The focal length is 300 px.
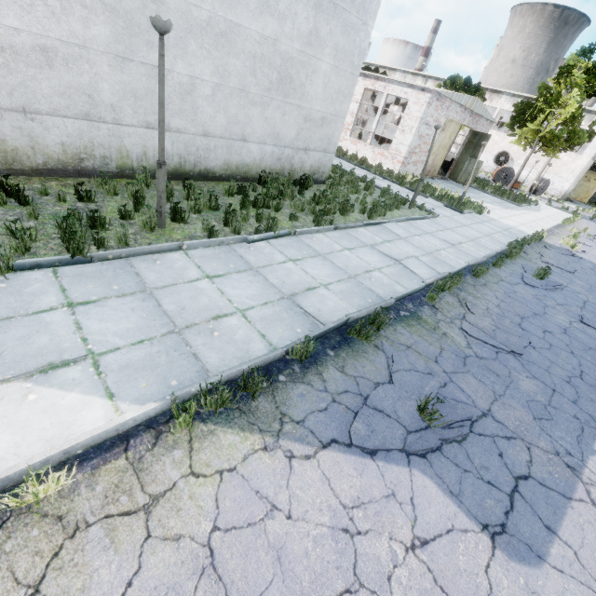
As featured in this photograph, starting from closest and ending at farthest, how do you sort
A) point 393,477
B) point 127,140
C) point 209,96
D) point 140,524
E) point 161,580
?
1. point 161,580
2. point 140,524
3. point 393,477
4. point 127,140
5. point 209,96

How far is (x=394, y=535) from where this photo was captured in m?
2.75

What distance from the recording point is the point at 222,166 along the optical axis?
940 cm

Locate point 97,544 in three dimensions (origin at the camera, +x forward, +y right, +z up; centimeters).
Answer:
(220, -148, -182)

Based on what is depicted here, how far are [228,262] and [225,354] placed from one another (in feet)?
7.91

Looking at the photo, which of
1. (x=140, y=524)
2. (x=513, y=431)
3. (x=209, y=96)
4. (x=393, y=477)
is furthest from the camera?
(x=209, y=96)

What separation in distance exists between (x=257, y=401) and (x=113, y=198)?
6026mm

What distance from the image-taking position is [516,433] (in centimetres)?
416

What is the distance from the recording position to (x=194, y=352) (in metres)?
3.85

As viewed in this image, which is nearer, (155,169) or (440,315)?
(440,315)

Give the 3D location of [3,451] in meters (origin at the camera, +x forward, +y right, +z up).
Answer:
(2.51, -2.48, -1.29)

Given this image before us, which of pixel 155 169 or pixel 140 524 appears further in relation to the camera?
pixel 155 169

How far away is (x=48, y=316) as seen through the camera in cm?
372

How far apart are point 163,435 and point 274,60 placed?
32.7 feet

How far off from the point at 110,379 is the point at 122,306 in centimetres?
125

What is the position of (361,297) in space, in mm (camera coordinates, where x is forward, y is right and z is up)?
(6066, 1299, 9)

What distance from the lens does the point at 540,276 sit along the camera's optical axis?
9.80 m

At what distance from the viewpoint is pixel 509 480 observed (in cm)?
353

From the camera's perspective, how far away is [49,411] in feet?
9.34

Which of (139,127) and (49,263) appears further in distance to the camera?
(139,127)

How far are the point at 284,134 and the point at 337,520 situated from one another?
10746 mm

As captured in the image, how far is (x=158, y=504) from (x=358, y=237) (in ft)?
25.6

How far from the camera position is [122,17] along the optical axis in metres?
6.11
